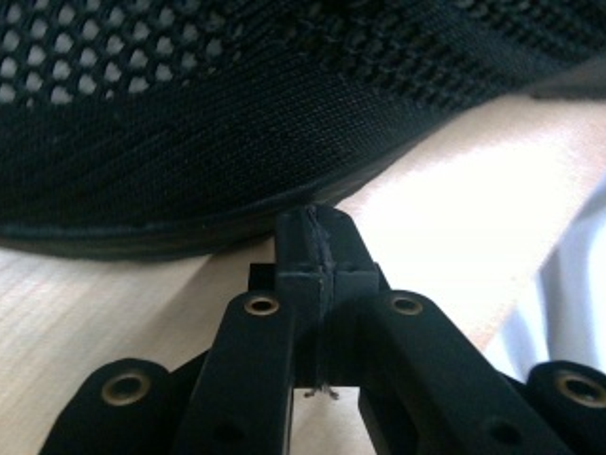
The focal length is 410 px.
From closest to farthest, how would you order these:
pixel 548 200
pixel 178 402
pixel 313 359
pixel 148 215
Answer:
pixel 178 402
pixel 313 359
pixel 148 215
pixel 548 200

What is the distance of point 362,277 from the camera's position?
0.264ft

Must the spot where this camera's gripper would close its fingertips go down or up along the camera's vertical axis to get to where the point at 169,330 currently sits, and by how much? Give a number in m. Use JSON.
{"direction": "down", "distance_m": 0.021}

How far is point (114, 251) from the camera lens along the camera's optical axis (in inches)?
4.23

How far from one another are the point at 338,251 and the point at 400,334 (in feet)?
0.08

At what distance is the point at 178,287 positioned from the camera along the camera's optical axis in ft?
0.37

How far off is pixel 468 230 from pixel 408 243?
0.02 meters

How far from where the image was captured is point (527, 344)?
0.15 metres

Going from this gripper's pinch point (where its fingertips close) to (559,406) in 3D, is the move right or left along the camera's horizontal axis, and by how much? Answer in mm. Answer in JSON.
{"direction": "right", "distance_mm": 33}

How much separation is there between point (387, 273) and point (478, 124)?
0.06 meters

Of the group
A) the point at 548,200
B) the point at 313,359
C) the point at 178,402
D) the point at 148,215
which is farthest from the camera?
the point at 548,200

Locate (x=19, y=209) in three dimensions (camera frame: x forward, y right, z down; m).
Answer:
(0.098, -0.071, -0.005)

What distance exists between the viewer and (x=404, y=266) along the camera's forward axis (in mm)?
125

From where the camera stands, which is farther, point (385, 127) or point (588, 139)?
point (588, 139)

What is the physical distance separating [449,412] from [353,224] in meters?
0.05

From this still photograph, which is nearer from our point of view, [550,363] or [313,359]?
[550,363]

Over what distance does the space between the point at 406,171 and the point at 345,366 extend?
0.07 metres

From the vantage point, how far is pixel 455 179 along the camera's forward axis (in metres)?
0.13

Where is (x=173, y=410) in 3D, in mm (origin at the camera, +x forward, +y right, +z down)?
(57, -18, 26)

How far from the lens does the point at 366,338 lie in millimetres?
79

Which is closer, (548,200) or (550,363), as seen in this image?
(550,363)

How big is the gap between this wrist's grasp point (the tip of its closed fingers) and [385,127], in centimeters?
4.2

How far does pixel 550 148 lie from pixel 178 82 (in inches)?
4.57

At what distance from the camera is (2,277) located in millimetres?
106

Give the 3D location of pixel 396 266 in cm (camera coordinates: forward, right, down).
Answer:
(12.4, 2.7, 1.2)

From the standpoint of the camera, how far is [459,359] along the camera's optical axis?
0.06 meters

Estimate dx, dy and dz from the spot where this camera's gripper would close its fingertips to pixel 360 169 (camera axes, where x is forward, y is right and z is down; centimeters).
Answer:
(0.4, 1.5, -2.4)
